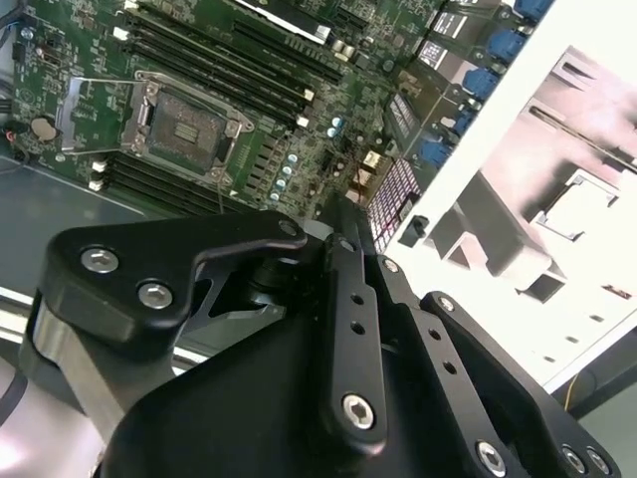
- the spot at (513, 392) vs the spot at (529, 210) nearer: the spot at (513, 392)
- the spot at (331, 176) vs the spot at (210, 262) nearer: the spot at (210, 262)
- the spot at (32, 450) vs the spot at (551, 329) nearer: the spot at (32, 450)
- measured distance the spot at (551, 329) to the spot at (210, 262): 502 millimeters
